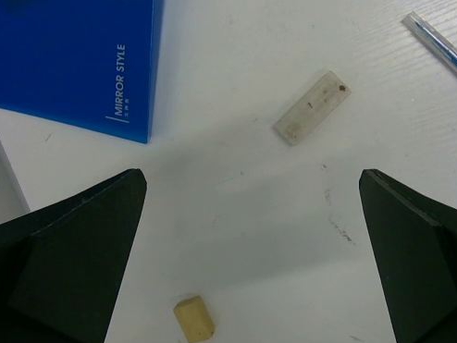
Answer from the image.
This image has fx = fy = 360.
Is my hand nearer to the pale eraser near (x=327, y=94) or to the blue pen?
Answer:
pale eraser
What's the horizontal offset of the small yellow eraser near (x=195, y=322) from the tool tip in this view (cm)? Digits only. Use signs: + is right.
Answer:
-5.0
